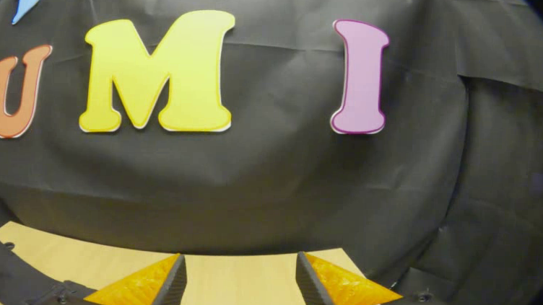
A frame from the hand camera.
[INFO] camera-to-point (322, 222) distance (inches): 22.7
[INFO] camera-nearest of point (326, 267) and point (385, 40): point (326, 267)
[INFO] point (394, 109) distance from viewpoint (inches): 20.8
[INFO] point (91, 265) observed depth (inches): 15.0
